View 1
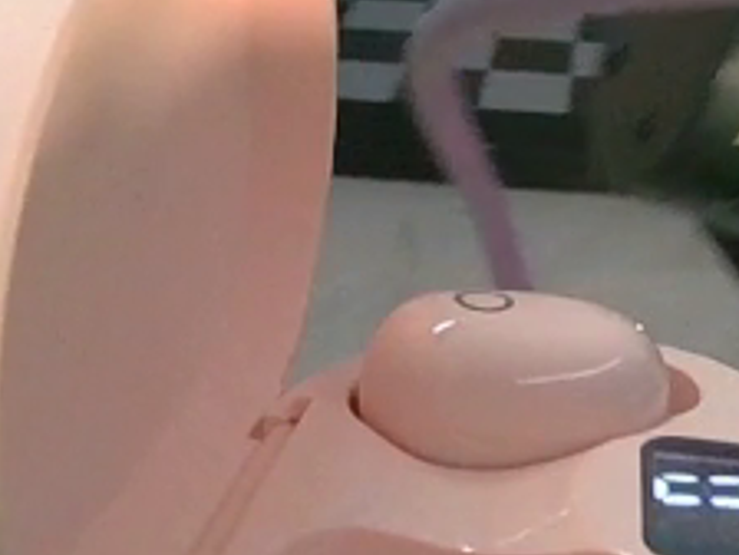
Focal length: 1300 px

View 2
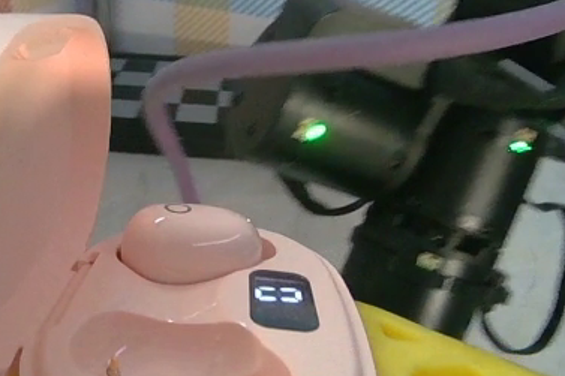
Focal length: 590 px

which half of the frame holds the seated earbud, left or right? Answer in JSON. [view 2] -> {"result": "left"}
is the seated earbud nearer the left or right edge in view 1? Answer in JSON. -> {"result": "right"}
